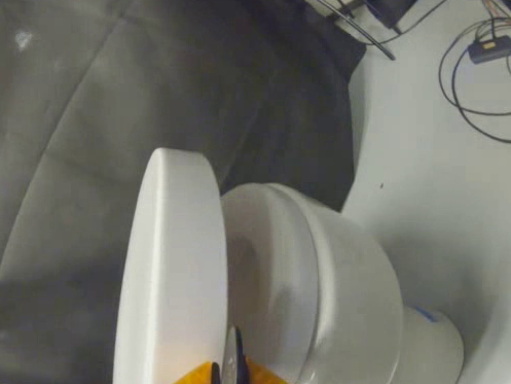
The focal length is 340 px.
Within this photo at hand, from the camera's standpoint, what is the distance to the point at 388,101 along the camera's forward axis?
2.760 feet

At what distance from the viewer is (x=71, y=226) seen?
595 mm

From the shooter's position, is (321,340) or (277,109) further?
(277,109)

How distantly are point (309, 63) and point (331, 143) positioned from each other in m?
0.242

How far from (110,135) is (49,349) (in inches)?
22.22

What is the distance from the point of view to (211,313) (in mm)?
131

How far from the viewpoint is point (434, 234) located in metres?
0.562

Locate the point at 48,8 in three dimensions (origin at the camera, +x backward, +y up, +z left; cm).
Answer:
(-53.3, 49.2, 43.1)

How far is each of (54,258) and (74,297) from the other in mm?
109

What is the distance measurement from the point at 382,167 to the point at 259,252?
609mm

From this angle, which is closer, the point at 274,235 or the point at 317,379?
the point at 317,379

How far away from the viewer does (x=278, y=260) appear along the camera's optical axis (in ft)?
0.720

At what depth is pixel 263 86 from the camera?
723 mm

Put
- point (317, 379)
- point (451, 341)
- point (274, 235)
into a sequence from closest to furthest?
point (317, 379) < point (274, 235) < point (451, 341)

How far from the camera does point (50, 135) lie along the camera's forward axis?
0.569 m

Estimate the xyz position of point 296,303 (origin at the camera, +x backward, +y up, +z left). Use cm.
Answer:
(-19.0, -7.5, -2.6)

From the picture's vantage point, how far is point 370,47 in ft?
3.366
